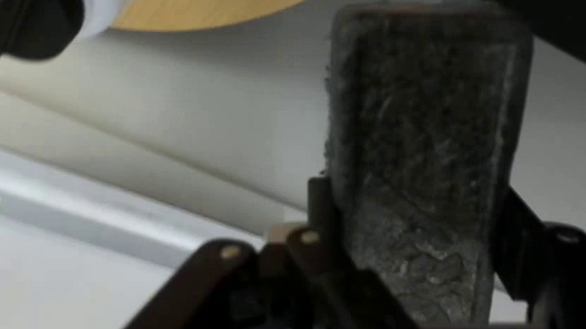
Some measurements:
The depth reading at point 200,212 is 52.4 centimetres.
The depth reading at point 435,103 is 13.9 centimetres.
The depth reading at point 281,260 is 12.5 centimetres.
